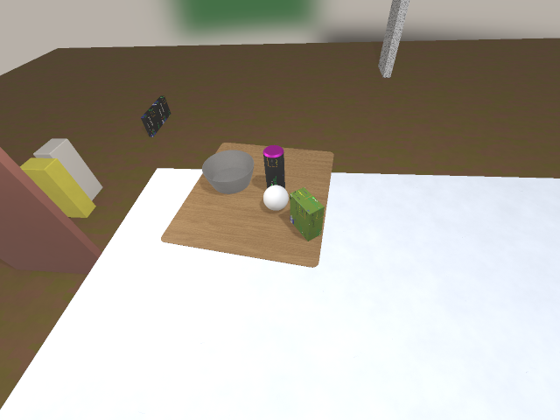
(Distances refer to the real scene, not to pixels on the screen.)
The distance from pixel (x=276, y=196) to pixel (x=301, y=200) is 9.1 cm.
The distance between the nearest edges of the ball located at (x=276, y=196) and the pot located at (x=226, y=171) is 7.2 cm.
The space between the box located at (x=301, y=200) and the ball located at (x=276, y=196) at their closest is 3.1 cm.
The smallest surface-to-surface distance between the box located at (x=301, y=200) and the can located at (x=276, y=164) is 9.9 cm.
